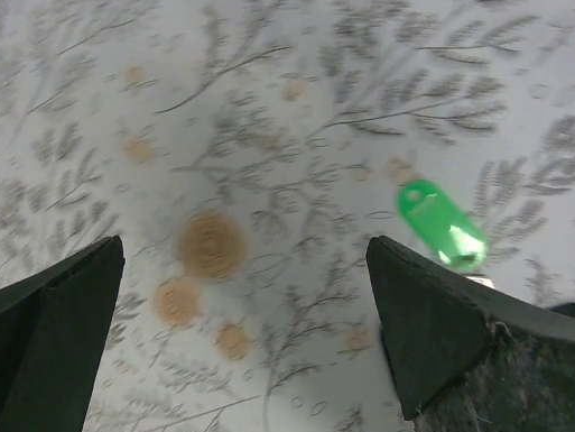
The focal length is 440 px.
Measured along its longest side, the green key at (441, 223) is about 0.06 metres.
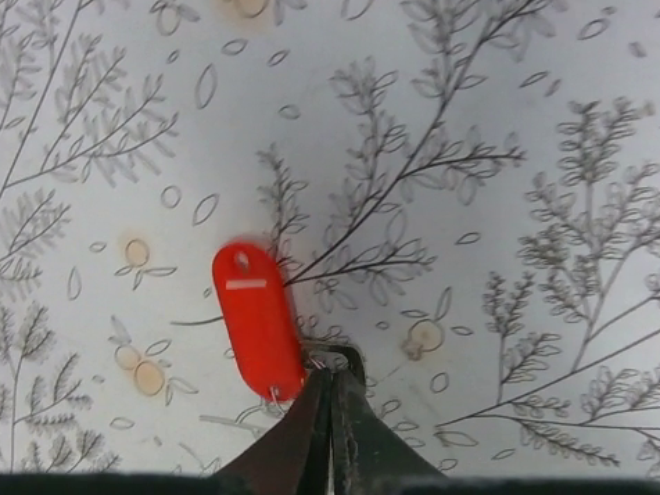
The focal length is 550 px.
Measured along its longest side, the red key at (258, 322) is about 0.05 metres.
